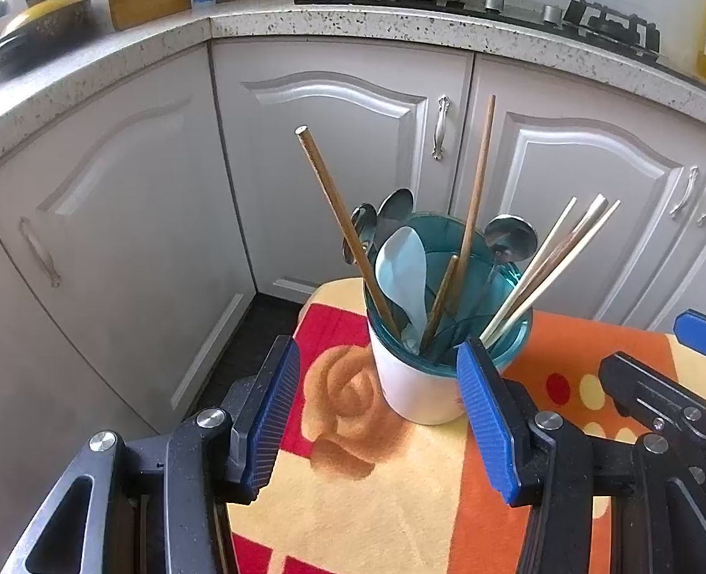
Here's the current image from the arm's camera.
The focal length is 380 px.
**Question:** How far back from the spot at pixel (686, 352) is the spot at pixel (154, 243) along the optical axis?
a. 0.250m
b. 0.156m
c. 0.400m
**Answer:** a

**Question:** What is the Euclidean distance between the spot at pixel (239, 295) and the spot at pixel (232, 89)?
a. 0.236m
b. 0.110m
c. 0.508m
d. 1.092m
**Answer:** c

**Question:** Tell me how far into the scene the spot at pixel (232, 89) sits, measured from the camera.
a. 1.293m
b. 0.599m
c. 0.277m
d. 0.129m
**Answer:** b

**Question:** How far is the spot at pixel (627, 134) from me, looking through this camera?
a. 0.242m
b. 0.785m
c. 0.436m
d. 1.412m
**Answer:** c

**Question:** Okay, the spot at pixel (407, 301) versus the spot at pixel (133, 463): which one's closer to the camera?
a. the spot at pixel (407, 301)
b. the spot at pixel (133, 463)
**Answer:** b

**Question:** Find out if the spot at pixel (239, 295) is farther than 1.8m from the camera
a. Yes
b. No
**Answer:** b

**Question:** How far is the spot at pixel (407, 301) from the spot at pixel (154, 243)?
a. 0.232m
b. 1.061m
c. 0.496m
d. 2.270m
**Answer:** c

